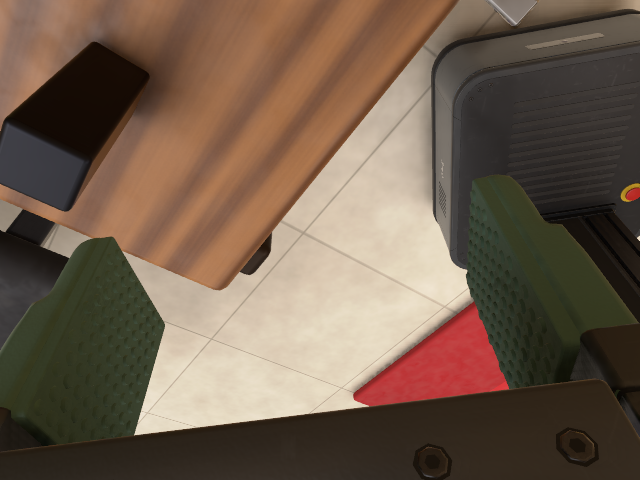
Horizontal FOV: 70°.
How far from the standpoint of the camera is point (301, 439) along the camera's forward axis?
63 millimetres

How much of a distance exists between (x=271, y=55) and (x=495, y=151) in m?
0.711

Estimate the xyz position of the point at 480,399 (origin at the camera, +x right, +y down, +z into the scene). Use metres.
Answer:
(0.022, 0.022, 0.063)

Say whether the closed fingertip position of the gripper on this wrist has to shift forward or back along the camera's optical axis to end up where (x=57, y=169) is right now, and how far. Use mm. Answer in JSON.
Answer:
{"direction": "forward", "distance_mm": 113}

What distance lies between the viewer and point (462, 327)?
1610 millimetres

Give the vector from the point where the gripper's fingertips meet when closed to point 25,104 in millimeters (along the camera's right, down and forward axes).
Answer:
(-149, -77, 109)

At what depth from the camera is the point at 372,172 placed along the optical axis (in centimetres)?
124.2

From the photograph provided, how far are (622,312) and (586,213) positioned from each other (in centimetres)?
109.3

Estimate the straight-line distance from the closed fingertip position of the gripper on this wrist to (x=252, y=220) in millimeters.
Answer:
308

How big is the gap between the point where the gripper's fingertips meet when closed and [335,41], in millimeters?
250

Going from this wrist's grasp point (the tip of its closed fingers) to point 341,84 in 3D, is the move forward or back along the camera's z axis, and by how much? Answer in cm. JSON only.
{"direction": "forward", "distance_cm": 22.1}

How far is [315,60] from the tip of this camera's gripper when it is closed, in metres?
0.250

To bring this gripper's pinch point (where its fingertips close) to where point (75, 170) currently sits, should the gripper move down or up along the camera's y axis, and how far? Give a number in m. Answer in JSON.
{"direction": "up", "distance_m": 0.043}

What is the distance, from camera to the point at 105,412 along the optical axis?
10.7 centimetres

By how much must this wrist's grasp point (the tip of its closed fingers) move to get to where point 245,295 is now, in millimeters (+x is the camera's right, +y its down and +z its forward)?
(-244, 180, 1401)

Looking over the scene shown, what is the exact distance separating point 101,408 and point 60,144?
0.179 metres

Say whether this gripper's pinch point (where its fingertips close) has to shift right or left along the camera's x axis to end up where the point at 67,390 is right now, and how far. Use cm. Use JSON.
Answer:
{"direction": "left", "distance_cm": 4.7}

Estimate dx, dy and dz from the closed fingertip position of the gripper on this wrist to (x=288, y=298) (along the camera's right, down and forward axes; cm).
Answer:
(-10.1, 19.2, 141.7)

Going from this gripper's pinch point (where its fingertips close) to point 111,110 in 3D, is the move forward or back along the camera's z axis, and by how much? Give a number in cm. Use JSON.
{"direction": "forward", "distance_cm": 14.9}

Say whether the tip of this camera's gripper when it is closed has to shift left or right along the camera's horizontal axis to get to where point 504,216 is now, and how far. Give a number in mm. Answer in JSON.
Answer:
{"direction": "right", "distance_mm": 47}
